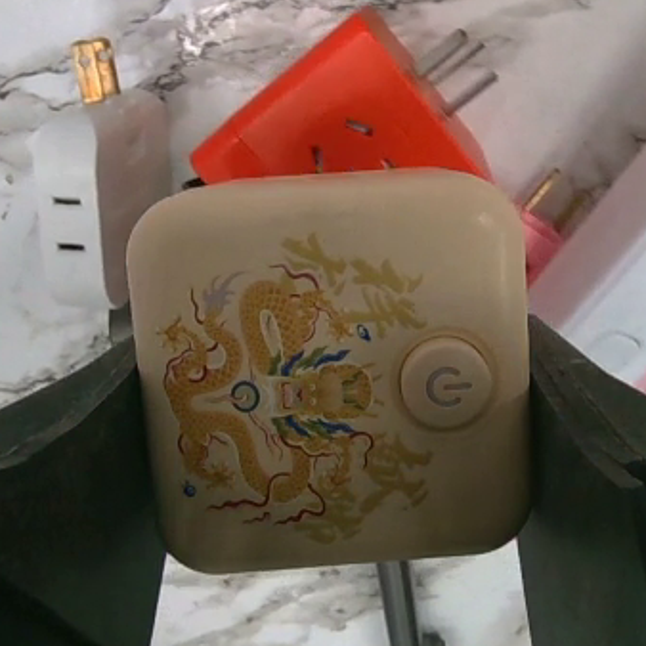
Q: Which has fewer pixel columns between it and the image's right edge: the white adapter at [88, 190] or the beige square plug at [327, 343]?
A: the beige square plug
Q: Should I advise someone starting from the white adapter at [88, 190] to search to the right in the image for the red cube adapter at [346, 123]?
A: yes
